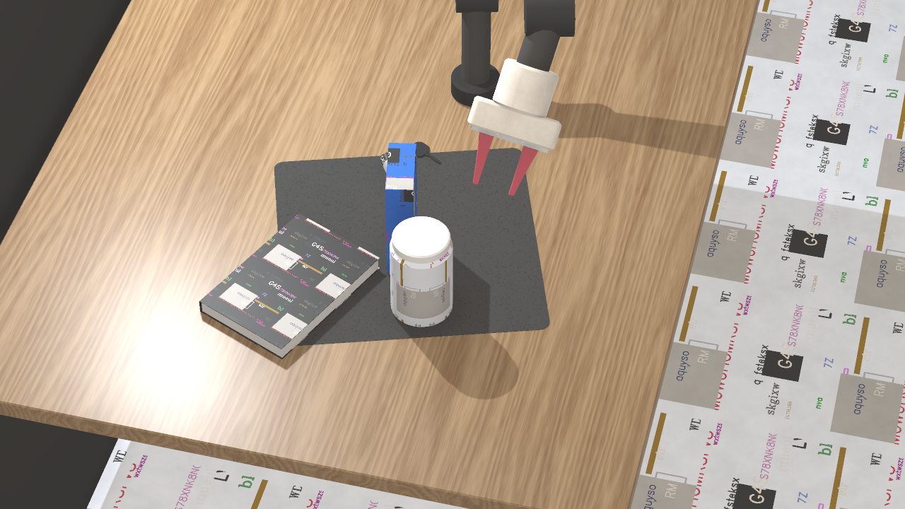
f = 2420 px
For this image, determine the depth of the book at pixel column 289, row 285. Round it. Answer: approximately 341 centimetres
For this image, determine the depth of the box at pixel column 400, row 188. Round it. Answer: approximately 334 centimetres
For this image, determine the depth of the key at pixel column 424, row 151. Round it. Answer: approximately 363 centimetres
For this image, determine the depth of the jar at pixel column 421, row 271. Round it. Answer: approximately 330 centimetres
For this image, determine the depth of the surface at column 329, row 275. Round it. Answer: approximately 343 centimetres
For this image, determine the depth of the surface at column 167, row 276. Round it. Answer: approximately 346 centimetres
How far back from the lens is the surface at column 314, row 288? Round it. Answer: approximately 341 centimetres
